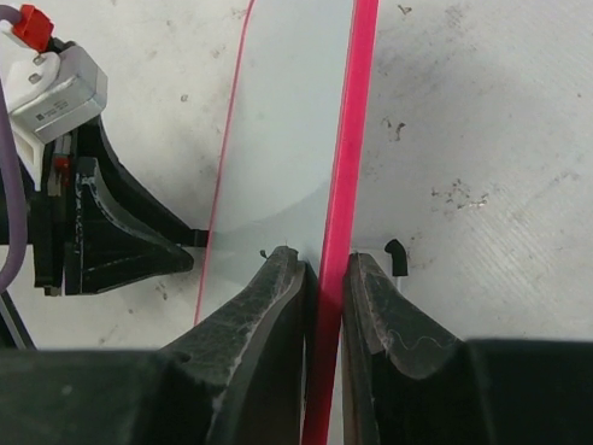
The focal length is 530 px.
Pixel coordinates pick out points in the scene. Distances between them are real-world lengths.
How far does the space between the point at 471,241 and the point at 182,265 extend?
0.205m

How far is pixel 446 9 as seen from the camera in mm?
375

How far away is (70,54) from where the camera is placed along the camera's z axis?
280 millimetres

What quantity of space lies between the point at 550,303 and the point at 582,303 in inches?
0.75

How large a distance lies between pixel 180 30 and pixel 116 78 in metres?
0.075

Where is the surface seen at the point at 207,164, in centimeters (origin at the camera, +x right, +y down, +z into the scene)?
(-7.2, -4.8, 43.3)

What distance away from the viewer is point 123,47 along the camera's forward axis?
0.484 meters

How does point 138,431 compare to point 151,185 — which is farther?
point 151,185

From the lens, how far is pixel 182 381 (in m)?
0.040

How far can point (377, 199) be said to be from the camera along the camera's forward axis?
1.230ft

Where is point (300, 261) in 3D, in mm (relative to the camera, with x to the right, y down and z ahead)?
(1, 10, 134)

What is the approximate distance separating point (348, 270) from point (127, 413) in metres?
0.094

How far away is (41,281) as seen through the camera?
335 millimetres

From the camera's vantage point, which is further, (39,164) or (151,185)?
(151,185)

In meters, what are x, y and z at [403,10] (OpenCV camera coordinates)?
(0.082, -0.162, 0.388)

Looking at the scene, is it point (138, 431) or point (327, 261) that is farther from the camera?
point (327, 261)

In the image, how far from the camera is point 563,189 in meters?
0.329

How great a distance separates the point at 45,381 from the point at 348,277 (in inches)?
3.55

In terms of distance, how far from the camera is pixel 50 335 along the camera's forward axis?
46.6 cm

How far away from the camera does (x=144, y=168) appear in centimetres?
45.6

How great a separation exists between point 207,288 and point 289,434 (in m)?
0.312

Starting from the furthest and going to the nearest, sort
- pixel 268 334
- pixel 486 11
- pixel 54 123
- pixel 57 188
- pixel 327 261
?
pixel 486 11 → pixel 57 188 → pixel 54 123 → pixel 327 261 → pixel 268 334

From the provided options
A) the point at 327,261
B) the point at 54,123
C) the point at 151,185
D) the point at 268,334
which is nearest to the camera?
the point at 268,334
